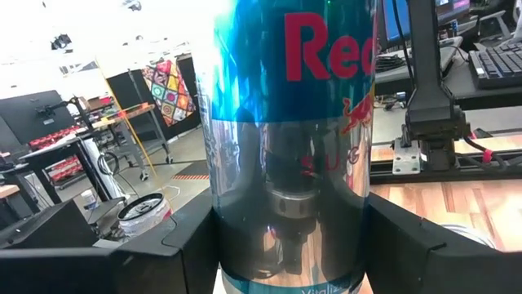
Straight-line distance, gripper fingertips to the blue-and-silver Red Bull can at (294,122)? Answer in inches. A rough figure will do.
It's 2 in.
